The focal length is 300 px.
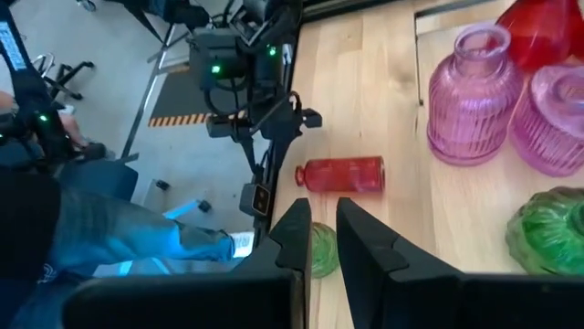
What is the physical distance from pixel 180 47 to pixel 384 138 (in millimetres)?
2292

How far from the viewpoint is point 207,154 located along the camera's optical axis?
173.9 cm

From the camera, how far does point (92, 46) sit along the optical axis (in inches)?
117.19

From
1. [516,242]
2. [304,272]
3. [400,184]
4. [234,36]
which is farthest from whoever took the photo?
[400,184]

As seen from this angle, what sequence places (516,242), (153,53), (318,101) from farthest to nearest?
1. (153,53)
2. (318,101)
3. (516,242)

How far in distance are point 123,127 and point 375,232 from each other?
2.468 meters

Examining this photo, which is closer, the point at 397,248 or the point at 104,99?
the point at 397,248

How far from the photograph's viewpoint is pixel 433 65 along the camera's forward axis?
339 mm

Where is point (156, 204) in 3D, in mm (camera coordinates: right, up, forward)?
(-787, -242, 1734)

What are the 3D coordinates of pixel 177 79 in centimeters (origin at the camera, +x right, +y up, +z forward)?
(-83.3, 61.8, 217.9)

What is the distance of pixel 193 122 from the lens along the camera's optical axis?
190.7 centimetres

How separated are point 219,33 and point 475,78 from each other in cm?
28.6

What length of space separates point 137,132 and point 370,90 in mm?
2009

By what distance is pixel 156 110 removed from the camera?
212.3 centimetres

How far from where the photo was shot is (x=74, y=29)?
3327 millimetres

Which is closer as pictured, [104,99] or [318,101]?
[318,101]

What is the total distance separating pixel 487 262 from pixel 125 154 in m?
2.241

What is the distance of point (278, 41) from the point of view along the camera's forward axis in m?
0.366

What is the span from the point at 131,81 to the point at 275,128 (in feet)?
7.975

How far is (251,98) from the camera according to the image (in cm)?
40.4

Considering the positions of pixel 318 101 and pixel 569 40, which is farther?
pixel 318 101

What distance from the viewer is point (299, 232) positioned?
7.5 cm

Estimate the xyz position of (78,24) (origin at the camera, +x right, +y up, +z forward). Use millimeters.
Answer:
(-2430, 1601, 3357)
